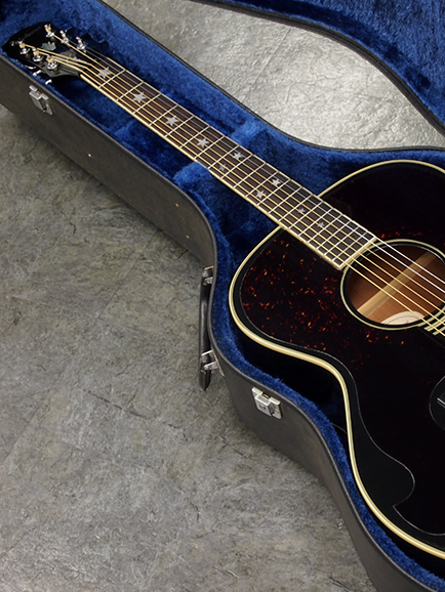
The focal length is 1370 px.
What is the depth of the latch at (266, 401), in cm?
135.5
